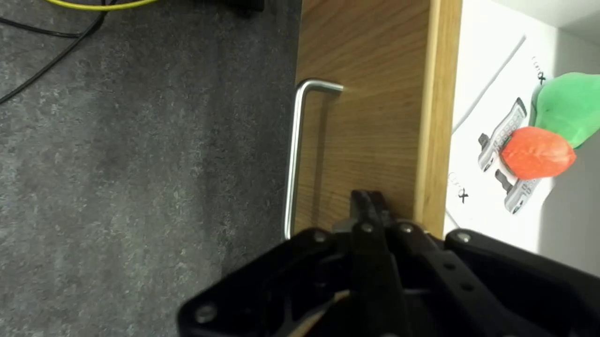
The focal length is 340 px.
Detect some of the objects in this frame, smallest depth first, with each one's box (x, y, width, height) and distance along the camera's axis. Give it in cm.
- wooden drawer: [289, 0, 172, 236], 16.5 cm
- orange plush toy: [501, 127, 75, 53], 31.3 cm
- green plush toy: [535, 73, 65, 75], 32.7 cm

